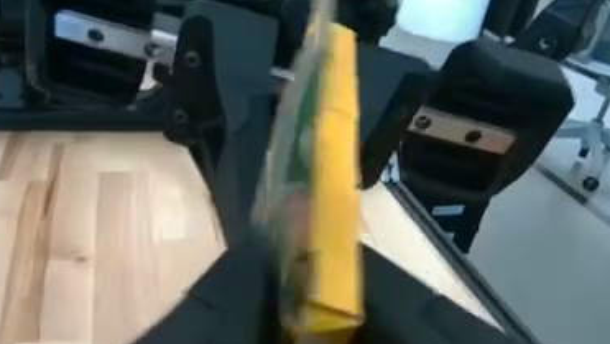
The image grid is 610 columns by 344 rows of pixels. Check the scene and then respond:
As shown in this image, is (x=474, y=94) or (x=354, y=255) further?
(x=474, y=94)

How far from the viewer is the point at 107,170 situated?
48.2 centimetres

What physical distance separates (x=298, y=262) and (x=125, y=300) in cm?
29.9

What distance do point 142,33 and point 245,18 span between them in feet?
0.14

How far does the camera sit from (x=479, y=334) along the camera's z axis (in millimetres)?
67

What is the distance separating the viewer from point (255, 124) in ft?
0.49

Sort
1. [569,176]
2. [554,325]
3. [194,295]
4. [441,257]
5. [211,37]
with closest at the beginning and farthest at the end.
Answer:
[194,295] < [211,37] < [441,257] < [554,325] < [569,176]

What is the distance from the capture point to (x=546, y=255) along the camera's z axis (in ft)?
7.04

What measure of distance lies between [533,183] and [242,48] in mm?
2755

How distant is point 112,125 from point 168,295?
25.8 centimetres

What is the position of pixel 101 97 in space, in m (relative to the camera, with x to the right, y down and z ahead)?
(-0.078, -0.028, 0.195)

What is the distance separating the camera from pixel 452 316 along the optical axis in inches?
2.81

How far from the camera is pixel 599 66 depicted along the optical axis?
2690 mm

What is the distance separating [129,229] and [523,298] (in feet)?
5.74

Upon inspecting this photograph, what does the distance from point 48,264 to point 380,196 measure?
0.30 m

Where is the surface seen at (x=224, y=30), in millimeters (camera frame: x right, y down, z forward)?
(-24, -43, 158)

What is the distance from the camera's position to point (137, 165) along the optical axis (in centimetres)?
49.7

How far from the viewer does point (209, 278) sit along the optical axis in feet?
0.26

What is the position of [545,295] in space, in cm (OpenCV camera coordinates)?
(81.2, 41.9, 192.5)

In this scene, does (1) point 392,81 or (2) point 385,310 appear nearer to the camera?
(2) point 385,310

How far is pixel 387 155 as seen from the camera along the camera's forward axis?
0.18m

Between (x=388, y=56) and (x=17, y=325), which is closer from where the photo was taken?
(x=388, y=56)

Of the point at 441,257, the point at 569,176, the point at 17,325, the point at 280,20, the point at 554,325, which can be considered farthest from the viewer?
the point at 569,176
